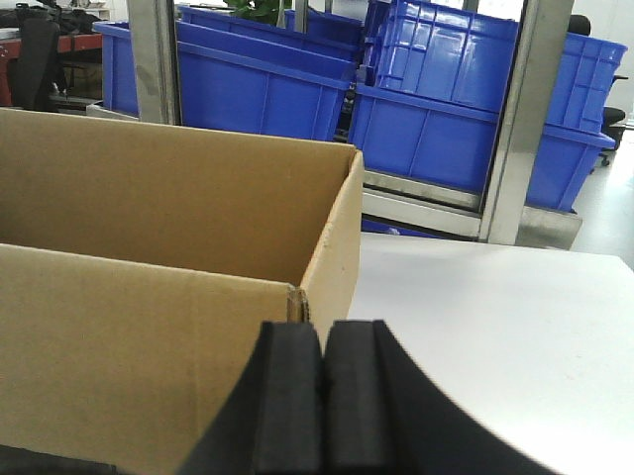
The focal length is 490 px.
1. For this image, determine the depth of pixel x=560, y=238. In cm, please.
Its depth is about 91.6 centimetres.
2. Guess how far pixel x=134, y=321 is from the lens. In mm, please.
Roughly 253 millimetres.
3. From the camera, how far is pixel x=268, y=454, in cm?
Depth: 6.8 centimetres.
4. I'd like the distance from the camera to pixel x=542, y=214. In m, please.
I'd say 0.901 metres.
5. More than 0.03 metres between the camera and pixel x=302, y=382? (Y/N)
Y
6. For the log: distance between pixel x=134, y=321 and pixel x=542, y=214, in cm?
Roughly 82.5 centimetres in a straight line.
